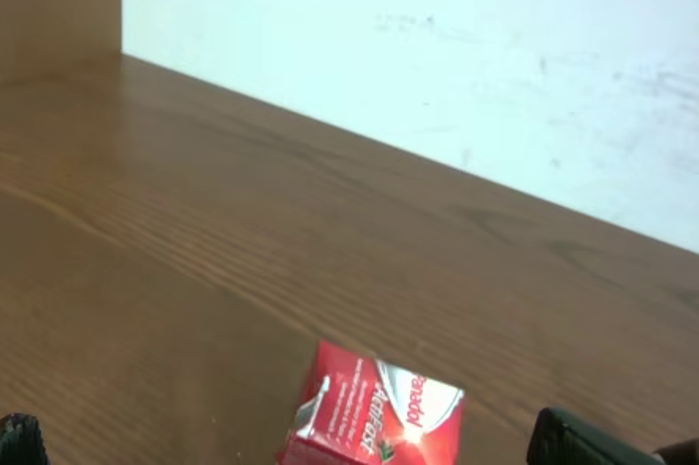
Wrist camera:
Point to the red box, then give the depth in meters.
(374, 435), 0.25 m
